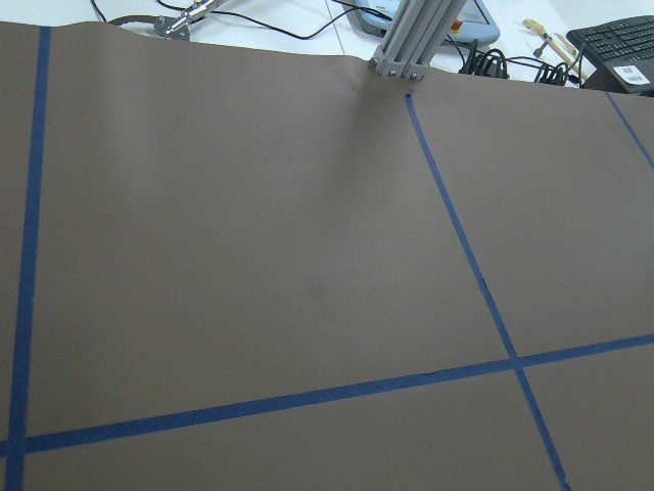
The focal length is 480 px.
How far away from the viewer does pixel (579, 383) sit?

Roughly 45.5 cm from the viewpoint.

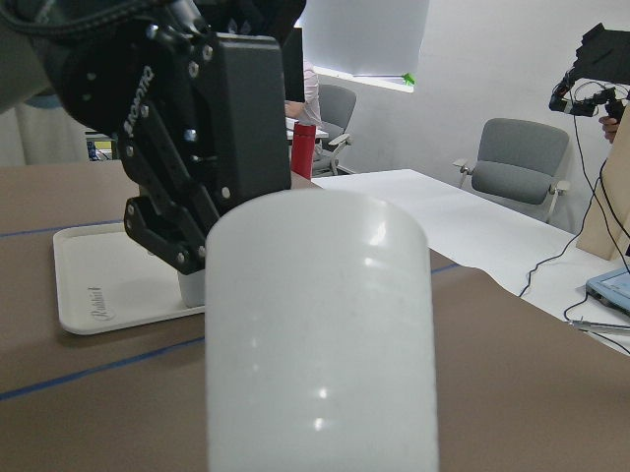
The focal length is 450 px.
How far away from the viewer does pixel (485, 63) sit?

Roughly 273.6 cm from the viewpoint.

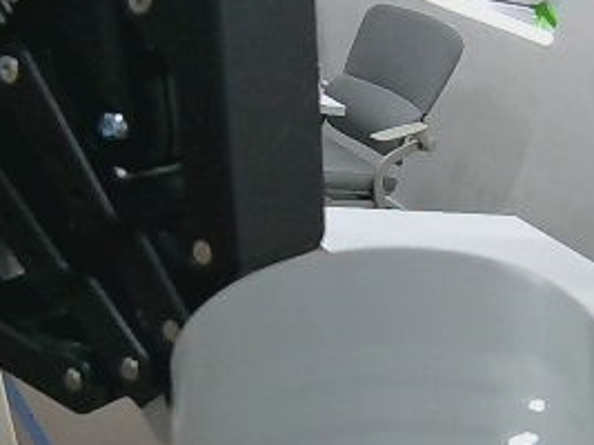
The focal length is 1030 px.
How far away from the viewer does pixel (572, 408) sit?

Roughly 15.6 cm from the viewpoint.

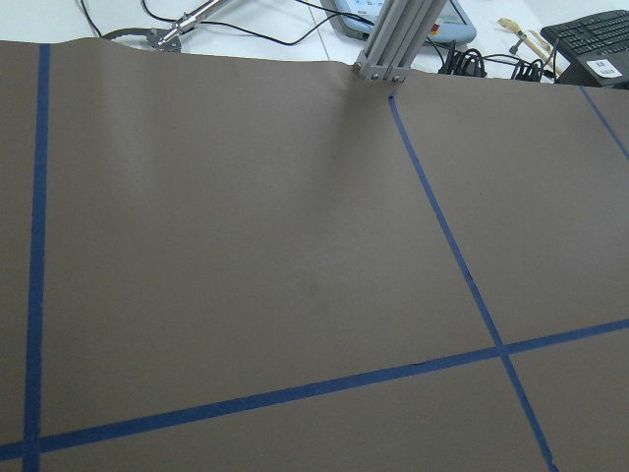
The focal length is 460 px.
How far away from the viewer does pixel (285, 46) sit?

Roughly 76.2 cm from the viewpoint.

